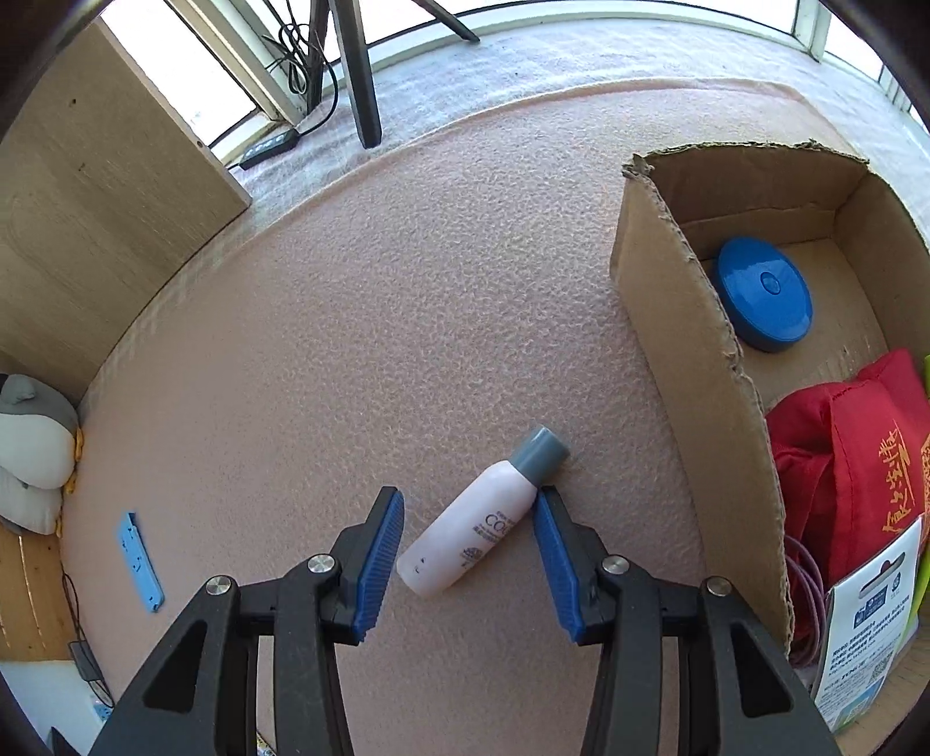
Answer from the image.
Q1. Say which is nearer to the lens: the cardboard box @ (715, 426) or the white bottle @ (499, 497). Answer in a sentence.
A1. Of the cardboard box @ (715, 426) and the white bottle @ (499, 497), nearest the camera position is the cardboard box.

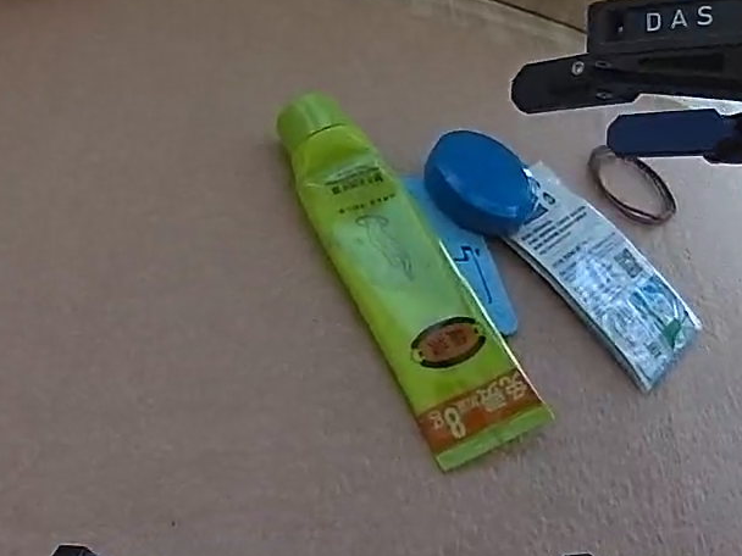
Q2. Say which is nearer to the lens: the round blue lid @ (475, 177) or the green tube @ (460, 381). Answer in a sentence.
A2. Of the round blue lid @ (475, 177) and the green tube @ (460, 381), nearest the camera position is the green tube.

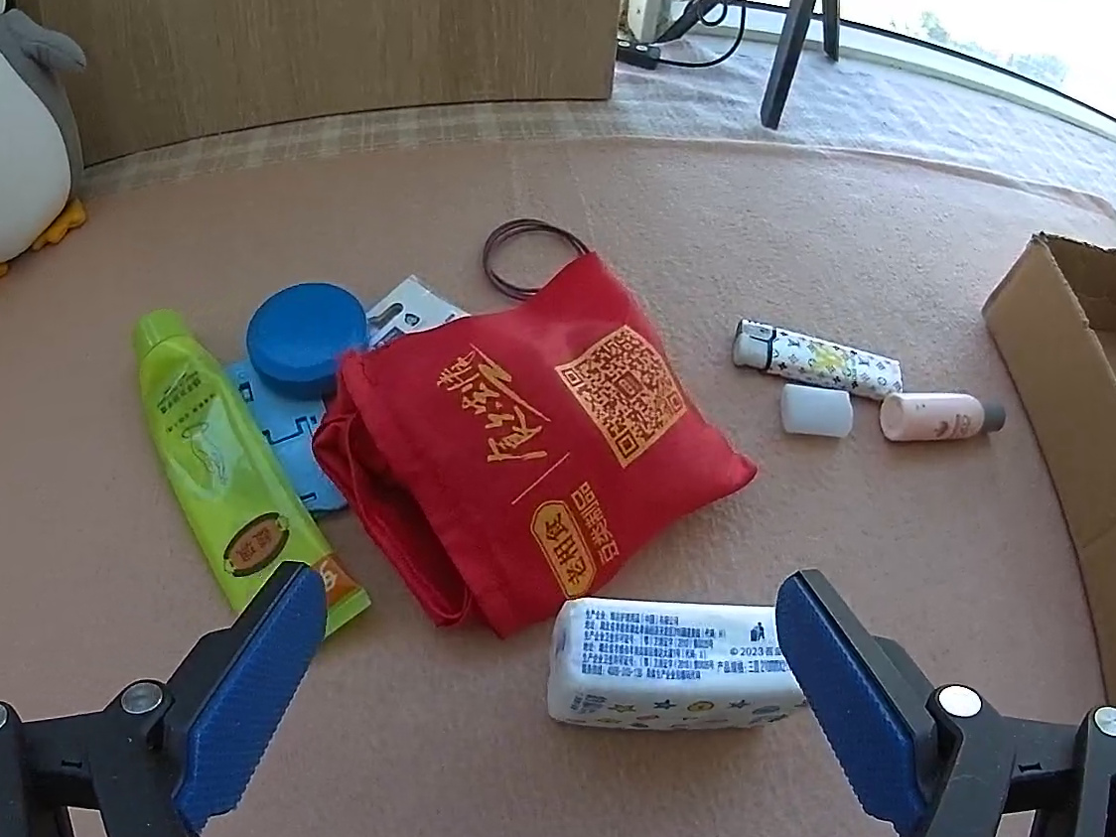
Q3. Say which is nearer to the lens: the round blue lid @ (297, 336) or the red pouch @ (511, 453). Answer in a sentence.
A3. Of the round blue lid @ (297, 336) and the red pouch @ (511, 453), nearest the camera position is the red pouch.

